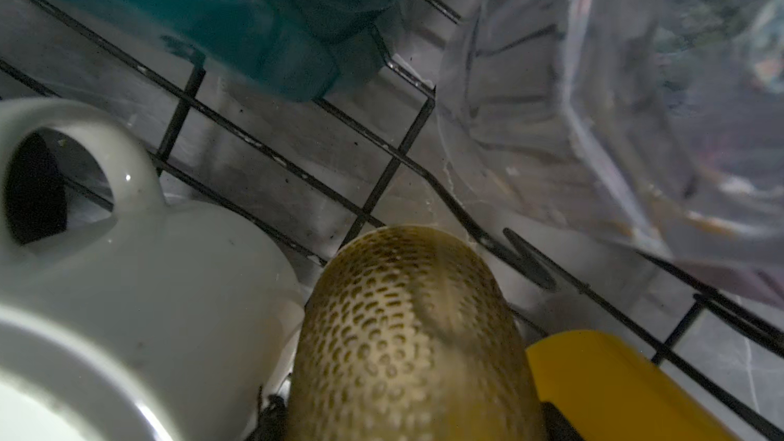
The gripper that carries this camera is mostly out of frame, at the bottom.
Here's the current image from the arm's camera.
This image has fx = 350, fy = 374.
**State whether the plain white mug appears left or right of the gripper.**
Going by the photo, left.

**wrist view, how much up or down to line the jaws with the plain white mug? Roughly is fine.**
About 4 cm up.

